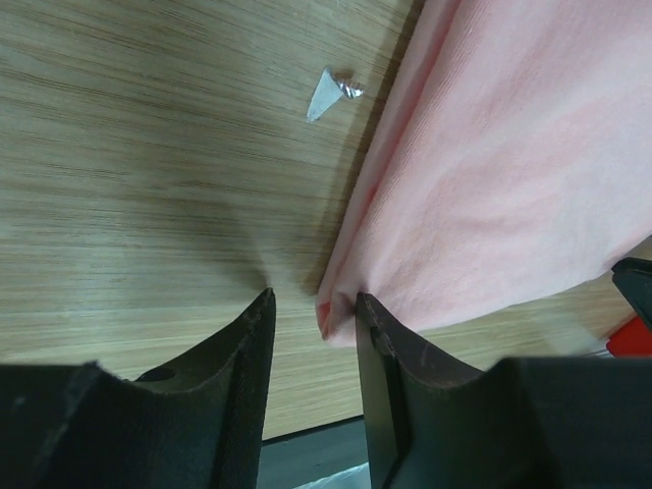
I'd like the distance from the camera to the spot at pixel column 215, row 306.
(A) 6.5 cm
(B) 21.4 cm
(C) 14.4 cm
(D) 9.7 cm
C

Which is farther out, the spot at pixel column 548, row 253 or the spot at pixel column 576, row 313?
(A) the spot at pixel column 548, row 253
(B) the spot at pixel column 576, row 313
B

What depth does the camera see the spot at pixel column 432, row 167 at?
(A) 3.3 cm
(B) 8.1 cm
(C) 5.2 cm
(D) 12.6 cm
D

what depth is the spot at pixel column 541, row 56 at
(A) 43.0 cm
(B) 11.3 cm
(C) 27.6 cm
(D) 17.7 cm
B

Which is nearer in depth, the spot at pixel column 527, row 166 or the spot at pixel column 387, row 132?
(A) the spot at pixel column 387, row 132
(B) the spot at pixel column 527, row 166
A

